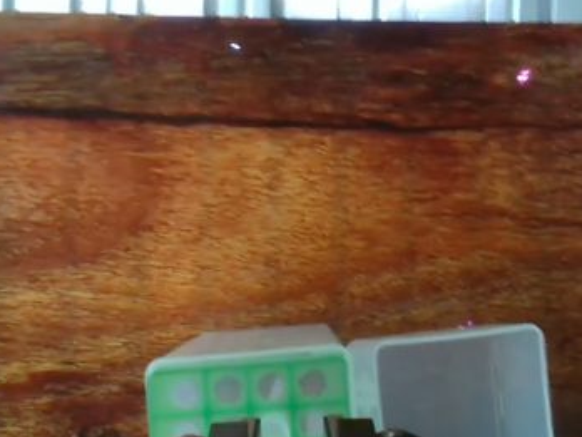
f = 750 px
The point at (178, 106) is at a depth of 18 inches.
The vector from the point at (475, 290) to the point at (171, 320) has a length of 7 inches.
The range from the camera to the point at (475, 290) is 18 inches.
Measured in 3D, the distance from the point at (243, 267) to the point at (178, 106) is 4 inches.
